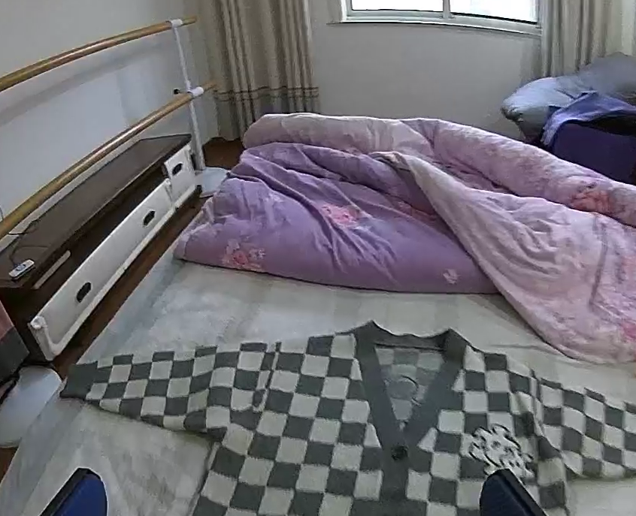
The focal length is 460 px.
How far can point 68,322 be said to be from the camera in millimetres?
1544

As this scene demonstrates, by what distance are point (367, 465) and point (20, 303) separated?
1.354m

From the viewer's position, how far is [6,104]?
1537 millimetres

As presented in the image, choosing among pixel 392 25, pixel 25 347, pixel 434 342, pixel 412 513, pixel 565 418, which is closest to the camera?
pixel 412 513

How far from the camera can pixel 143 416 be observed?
739 millimetres

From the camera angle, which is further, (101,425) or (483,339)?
(483,339)

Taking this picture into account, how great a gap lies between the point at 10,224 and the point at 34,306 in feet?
1.025

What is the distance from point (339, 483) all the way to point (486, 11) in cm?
312.1

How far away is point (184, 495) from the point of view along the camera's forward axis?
0.610 meters

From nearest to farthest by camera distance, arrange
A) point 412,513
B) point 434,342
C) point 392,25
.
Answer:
point 412,513
point 434,342
point 392,25

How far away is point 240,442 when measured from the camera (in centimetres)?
68.6

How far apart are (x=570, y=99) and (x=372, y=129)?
1.435 m

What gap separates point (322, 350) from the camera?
885mm

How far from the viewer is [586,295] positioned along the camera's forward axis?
3.004 feet

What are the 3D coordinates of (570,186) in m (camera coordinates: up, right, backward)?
(0.225, 0.691, -1.148)

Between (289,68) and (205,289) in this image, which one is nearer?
(205,289)

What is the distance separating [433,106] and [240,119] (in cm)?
136.6

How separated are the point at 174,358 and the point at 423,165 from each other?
782 millimetres

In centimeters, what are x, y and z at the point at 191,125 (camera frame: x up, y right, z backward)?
(81.6, -73.8, -265.9)

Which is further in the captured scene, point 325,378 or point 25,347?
point 25,347

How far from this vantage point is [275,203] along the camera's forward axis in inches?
48.53

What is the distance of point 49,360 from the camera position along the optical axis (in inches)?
56.88

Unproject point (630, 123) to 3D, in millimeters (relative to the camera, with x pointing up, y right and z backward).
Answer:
(751, 1539, -1879)
